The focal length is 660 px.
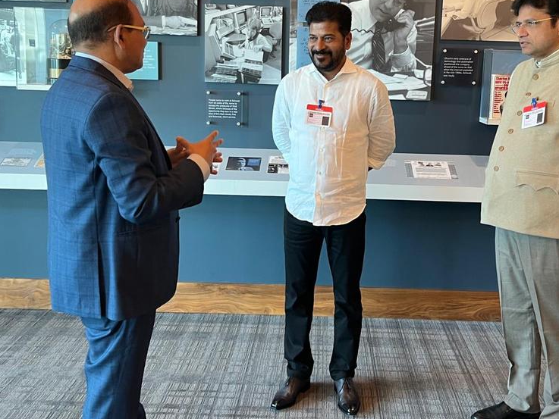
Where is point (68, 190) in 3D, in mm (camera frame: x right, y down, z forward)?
(-567, -54, 1828)

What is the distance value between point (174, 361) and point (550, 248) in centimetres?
189

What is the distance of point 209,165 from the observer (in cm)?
205

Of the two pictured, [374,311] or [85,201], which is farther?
[374,311]

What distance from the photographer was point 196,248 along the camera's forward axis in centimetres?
395

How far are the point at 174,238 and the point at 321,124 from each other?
86 centimetres

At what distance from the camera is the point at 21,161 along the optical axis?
3675 mm

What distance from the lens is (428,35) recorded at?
352 centimetres

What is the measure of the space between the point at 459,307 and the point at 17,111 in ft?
9.14

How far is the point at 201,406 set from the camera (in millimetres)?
2900

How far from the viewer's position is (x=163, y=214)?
182 cm

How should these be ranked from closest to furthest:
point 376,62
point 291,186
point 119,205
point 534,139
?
point 119,205 → point 534,139 → point 291,186 → point 376,62

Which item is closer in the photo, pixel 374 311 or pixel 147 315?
pixel 147 315

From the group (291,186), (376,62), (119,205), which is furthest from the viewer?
(376,62)

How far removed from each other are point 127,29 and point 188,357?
1.97 m

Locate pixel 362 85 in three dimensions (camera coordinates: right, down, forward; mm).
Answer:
(336, -505, 2619)

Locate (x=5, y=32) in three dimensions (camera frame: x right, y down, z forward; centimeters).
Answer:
(-152, -99, 372)

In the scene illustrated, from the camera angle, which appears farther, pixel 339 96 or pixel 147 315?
pixel 339 96

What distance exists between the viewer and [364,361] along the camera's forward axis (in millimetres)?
3313

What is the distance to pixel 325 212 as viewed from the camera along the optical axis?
2653 millimetres

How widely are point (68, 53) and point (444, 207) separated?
230 centimetres

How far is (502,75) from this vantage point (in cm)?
340

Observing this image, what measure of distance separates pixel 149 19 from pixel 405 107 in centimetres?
151
